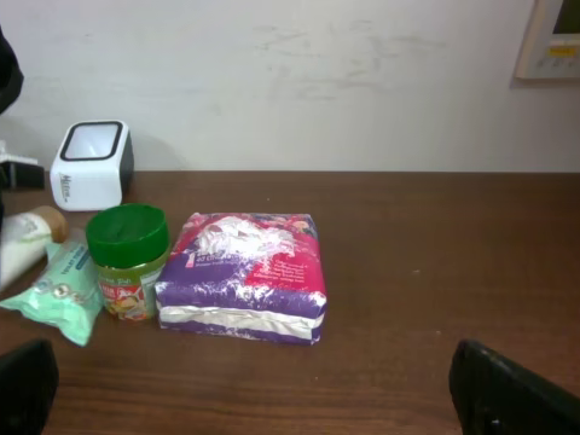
### Estimate how far from the lens pixel (393, 196) is.
(A) 184.1 inches (B) 91.1 inches (C) 45.1 inches (D) 22.3 inches
D

### Let me know the depth of pixel (236, 185).
(A) 22.8 inches (B) 32.9 inches
A

### From the camera, how far is pixel (99, 120)?
(A) 22.8 inches (B) 13.3 inches (C) 39.2 inches (D) 67.3 inches
A

### Along the viewing direction, how far away is pixel (18, 52)?
(A) 43.2 inches (B) 90.3 inches (C) 20.6 inches
C

### Which sits closer to the camera, pixel (381, 400) or pixel (10, 361), in this frame?
(A) pixel (10, 361) (B) pixel (381, 400)
A

### How far off is pixel (40, 87) from whoever took this picture?
(A) 21.6 inches (B) 10.2 inches
A

### Based on this photo, what's the distance between pixel (10, 361) and pixel (381, 400)?
(A) 21.4 inches (B) 10.2 inches
B

